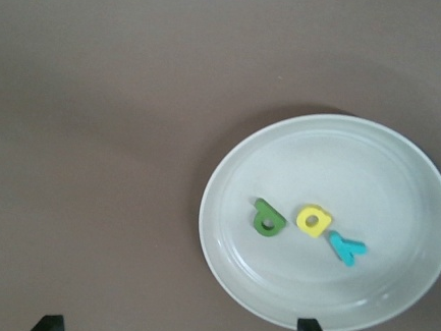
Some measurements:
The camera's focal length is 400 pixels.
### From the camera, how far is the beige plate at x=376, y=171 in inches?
12.3

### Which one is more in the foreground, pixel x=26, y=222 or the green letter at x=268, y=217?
green letter at x=268, y=217

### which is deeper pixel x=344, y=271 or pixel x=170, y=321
pixel x=170, y=321

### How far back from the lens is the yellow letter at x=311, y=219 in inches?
13.2

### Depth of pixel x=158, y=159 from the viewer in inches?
13.8

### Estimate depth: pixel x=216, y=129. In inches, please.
13.1

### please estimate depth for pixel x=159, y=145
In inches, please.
13.6

